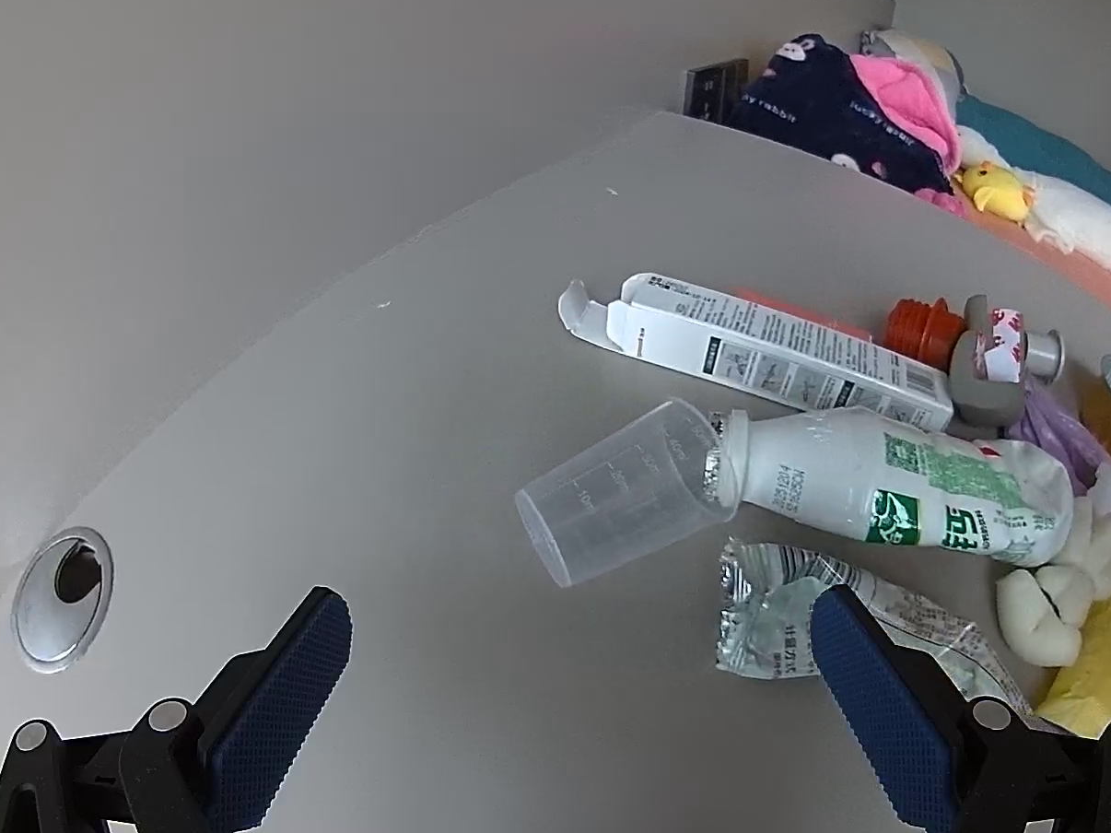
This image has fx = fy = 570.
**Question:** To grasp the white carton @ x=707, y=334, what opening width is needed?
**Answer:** Best guess: 3.6 centimeters.

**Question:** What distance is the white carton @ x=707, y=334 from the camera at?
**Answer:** It's about 22.3 centimeters away.

